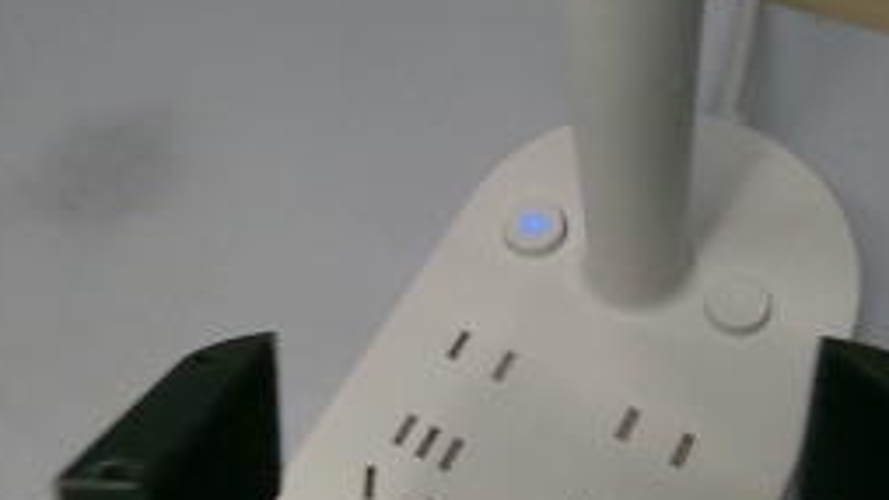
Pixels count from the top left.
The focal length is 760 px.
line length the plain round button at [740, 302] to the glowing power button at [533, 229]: 2 inches.
